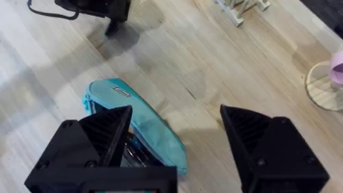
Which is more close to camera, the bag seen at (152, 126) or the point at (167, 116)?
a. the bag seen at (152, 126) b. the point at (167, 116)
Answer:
a
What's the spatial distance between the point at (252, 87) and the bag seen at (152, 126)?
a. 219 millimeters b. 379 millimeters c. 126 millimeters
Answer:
a
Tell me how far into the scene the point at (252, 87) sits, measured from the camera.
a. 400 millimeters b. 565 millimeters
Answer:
a
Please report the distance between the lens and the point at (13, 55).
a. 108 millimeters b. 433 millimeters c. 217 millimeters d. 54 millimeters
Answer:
b
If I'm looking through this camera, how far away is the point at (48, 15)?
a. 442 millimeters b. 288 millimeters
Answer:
a
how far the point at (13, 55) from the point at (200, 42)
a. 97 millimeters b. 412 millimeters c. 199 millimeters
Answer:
b
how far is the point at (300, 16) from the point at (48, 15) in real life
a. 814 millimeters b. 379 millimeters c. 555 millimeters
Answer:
c
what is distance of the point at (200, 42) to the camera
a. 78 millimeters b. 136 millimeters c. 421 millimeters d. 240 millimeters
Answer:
c
